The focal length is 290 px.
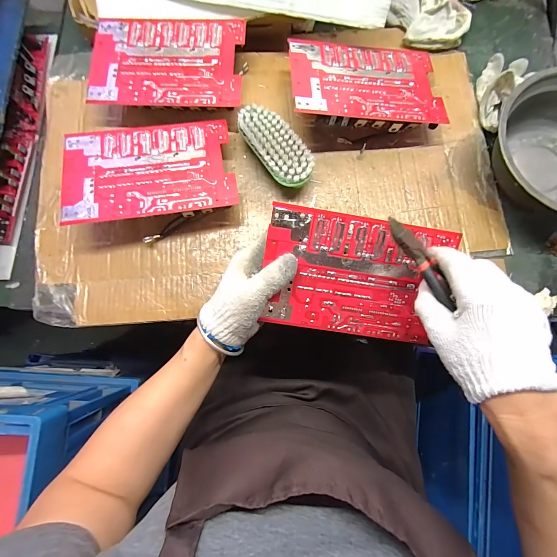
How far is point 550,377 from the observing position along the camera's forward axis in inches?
8.35

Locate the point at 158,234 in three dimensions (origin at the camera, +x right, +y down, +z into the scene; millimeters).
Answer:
(-153, -56, 370)

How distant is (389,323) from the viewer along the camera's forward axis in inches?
12.83

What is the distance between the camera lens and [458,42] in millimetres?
415

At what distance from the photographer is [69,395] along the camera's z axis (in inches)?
17.15

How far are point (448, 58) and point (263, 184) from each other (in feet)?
1.096

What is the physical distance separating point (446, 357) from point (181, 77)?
17.15 inches

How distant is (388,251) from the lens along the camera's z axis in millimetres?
304

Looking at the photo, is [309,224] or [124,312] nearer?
[309,224]

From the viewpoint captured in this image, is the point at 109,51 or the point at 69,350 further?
the point at 69,350

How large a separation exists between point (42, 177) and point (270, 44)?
377mm

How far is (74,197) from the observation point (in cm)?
32.9

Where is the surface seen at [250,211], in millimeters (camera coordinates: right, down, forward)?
(-38, -89, 385)

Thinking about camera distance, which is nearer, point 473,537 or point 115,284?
point 115,284

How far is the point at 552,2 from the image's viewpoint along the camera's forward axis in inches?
16.45

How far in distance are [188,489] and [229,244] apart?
0.259 meters

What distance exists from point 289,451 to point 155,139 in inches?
14.82

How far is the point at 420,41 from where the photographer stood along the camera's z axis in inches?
16.31

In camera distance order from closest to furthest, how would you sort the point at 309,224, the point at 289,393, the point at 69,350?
the point at 309,224 < the point at 289,393 < the point at 69,350

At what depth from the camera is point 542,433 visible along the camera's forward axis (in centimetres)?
20.4

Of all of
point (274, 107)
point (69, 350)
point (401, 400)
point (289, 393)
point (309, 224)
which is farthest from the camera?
point (69, 350)

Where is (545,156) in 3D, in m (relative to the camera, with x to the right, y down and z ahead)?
(0.369, -0.169, 0.399)

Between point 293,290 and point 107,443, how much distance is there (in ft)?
0.773
